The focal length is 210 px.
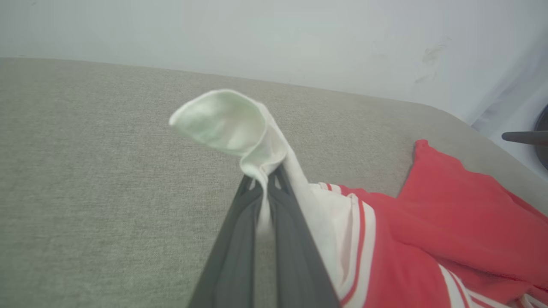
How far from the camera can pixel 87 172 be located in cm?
16.1

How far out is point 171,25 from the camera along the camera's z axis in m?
0.46

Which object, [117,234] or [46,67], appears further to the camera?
[46,67]

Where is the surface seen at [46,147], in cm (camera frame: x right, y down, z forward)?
(-19.5, 0.1, 16.9)

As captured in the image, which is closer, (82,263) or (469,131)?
(82,263)

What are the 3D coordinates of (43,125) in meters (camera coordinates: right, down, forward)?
(-0.218, -0.021, 0.188)

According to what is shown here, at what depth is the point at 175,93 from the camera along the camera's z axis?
284mm

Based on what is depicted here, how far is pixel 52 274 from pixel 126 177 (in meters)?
0.07

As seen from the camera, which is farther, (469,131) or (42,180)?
(469,131)

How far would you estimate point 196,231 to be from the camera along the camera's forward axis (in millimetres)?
149

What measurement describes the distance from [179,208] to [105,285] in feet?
0.20

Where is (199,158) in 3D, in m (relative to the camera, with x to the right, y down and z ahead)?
(-0.070, 0.011, 0.200)

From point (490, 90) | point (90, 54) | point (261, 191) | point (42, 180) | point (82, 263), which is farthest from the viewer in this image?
point (490, 90)

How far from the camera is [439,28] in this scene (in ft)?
2.00

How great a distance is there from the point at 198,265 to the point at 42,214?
112 millimetres

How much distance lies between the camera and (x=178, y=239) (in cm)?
14.2

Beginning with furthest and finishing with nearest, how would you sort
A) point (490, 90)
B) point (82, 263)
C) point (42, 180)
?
1. point (490, 90)
2. point (42, 180)
3. point (82, 263)

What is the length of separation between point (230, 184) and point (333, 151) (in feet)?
0.45

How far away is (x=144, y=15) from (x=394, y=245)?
1.932ft

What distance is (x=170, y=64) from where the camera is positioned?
1.664ft

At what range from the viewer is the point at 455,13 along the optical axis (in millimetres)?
592

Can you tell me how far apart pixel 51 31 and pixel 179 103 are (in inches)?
16.65

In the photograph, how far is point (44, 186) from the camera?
0.475 ft
